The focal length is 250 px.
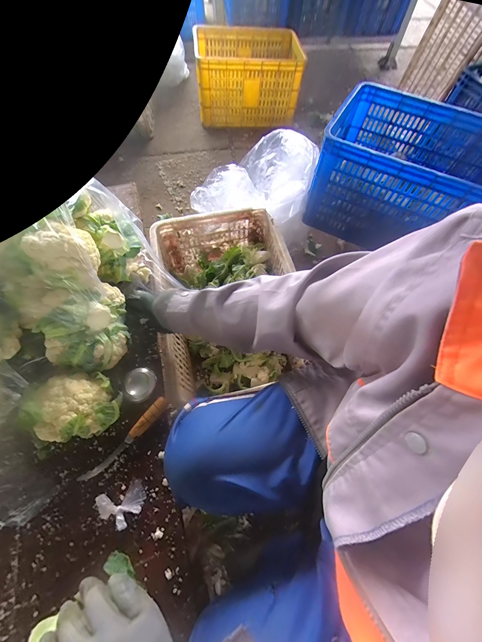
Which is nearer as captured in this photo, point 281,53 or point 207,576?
point 207,576

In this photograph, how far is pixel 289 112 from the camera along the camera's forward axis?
1467 millimetres

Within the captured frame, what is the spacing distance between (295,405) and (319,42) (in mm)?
2543

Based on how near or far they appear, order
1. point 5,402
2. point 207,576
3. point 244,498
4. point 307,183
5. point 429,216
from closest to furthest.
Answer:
point 244,498, point 5,402, point 207,576, point 429,216, point 307,183

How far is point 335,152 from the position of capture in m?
0.696

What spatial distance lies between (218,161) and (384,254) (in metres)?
1.343

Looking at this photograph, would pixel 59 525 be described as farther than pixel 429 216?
No

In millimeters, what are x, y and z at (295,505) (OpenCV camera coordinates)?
(75, 256, 345)

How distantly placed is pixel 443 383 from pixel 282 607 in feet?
1.222

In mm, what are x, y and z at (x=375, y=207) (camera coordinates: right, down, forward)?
(410, -347, 758)

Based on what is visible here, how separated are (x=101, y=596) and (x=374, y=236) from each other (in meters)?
1.045

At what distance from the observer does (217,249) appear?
2.777 feet

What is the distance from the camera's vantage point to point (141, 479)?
449mm

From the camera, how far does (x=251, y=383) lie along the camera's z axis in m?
0.729

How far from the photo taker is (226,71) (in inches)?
47.66

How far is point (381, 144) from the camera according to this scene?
99.5cm

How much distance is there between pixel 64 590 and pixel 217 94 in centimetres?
184.4

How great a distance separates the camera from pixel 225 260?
80.1 centimetres

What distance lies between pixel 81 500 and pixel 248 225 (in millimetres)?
774

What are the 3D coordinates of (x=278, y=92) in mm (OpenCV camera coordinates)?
(203, -1245, 1354)

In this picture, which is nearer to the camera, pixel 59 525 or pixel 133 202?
pixel 59 525

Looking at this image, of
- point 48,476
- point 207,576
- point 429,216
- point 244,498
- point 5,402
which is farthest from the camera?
point 429,216

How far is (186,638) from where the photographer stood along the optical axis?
358 mm
